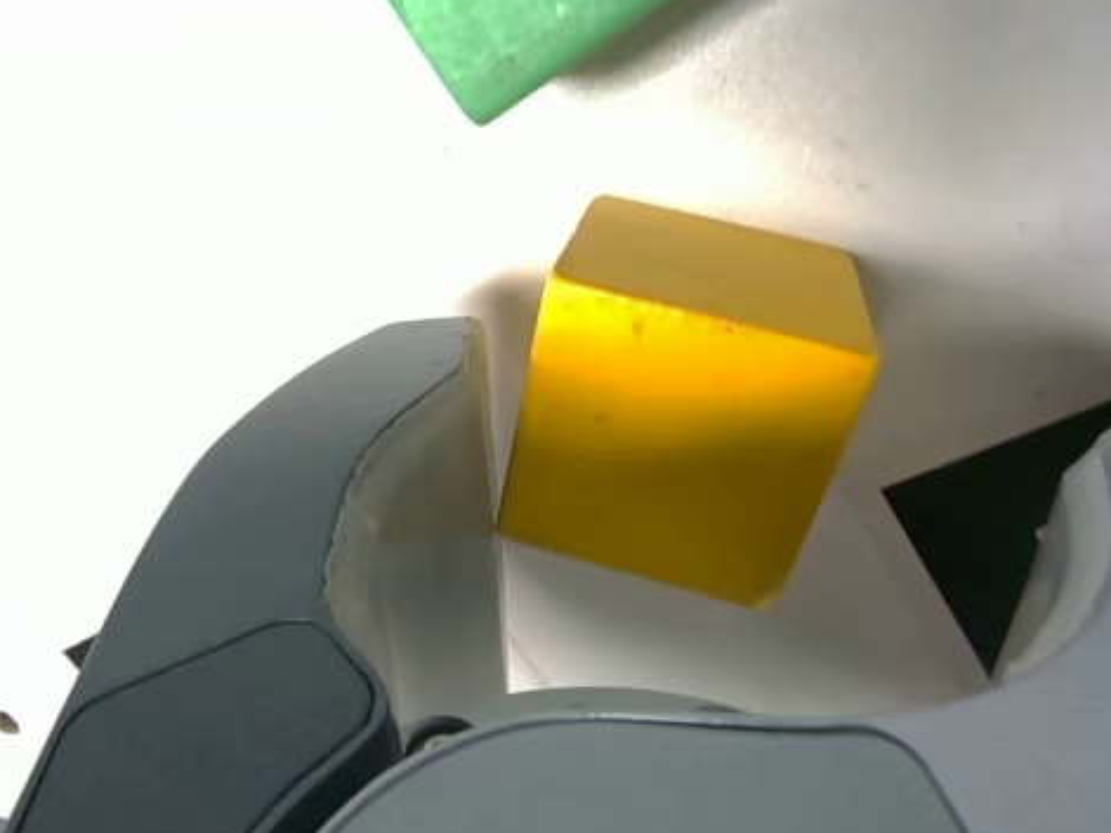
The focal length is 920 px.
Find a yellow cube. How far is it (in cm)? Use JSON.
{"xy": [704, 362], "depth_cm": 11.1}
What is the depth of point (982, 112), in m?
0.127
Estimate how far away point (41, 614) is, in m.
0.228
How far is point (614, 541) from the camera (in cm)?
12.3
